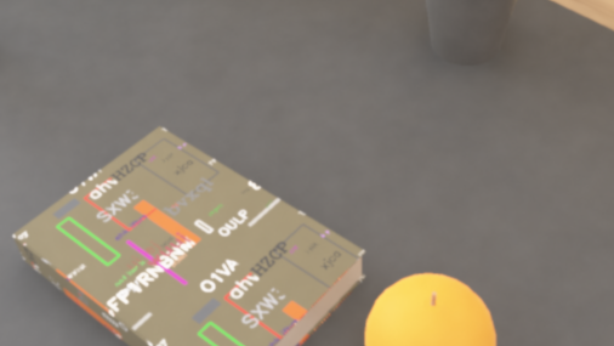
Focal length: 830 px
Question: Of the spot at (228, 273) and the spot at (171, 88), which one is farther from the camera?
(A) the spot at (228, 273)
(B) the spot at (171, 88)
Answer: (B)

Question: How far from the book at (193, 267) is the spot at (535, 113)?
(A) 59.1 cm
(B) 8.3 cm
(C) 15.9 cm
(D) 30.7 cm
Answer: (D)

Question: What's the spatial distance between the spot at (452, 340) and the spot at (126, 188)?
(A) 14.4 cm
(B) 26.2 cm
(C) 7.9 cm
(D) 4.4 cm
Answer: (B)

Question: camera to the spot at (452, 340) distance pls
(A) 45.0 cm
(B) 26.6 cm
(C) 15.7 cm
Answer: (A)

